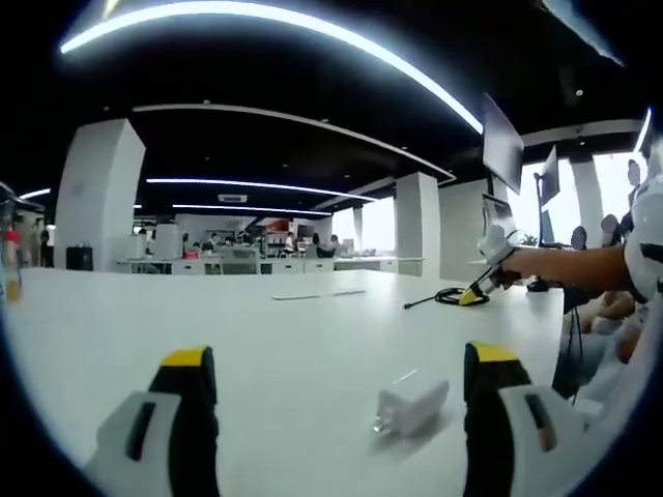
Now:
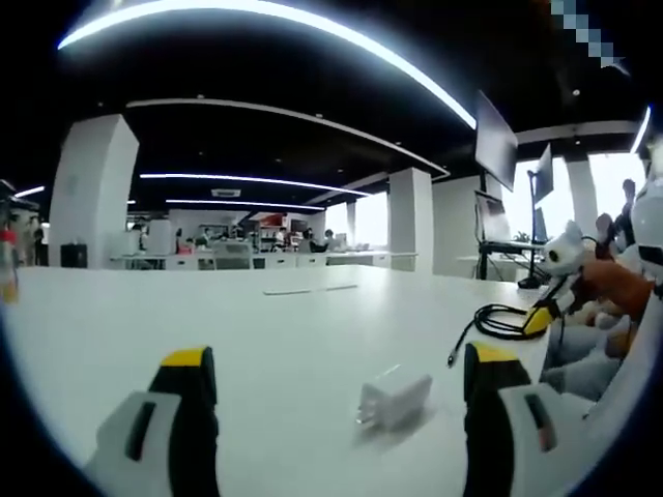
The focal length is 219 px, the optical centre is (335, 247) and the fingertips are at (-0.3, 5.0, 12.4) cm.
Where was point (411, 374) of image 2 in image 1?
[428, 380]
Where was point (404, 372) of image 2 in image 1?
[421, 377]
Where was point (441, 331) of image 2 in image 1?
[453, 337]
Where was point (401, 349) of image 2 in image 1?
[414, 354]
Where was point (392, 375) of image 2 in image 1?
[409, 380]
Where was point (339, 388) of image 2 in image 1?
[353, 395]
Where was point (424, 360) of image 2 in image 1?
[439, 366]
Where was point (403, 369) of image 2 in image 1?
[420, 374]
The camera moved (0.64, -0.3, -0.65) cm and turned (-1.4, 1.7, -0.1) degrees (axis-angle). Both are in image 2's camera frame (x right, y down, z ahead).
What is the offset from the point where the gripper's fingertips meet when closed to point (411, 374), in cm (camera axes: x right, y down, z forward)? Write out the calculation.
Match in image 1: (428, 380)
Lens distortion: too large to triangulate
Depth by eye ≈ 13.7 cm
Right of the camera ≈ 5.6 cm
Down from the camera ≈ 9.6 cm
From the fingertips = (right, down, depth) − fingertips = (5.6, 9.6, 13.7) − (-0.3, 5.0, 12.4) = (5.9, 4.6, 1.3) cm
Would the fingertips close on that exact spot? no
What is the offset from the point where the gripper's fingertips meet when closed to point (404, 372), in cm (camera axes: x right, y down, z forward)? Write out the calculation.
Match in image 1: (421, 377)
Lens distortion: too large to triangulate
Depth by eye ≈ 14.2 cm
Right of the camera ≈ 5.3 cm
Down from the camera ≈ 9.6 cm
From the fingertips = (right, down, depth) − fingertips = (5.3, 9.6, 14.2) − (-0.3, 5.0, 12.4) = (5.6, 4.6, 1.8) cm
Would the fingertips close on that exact spot? no
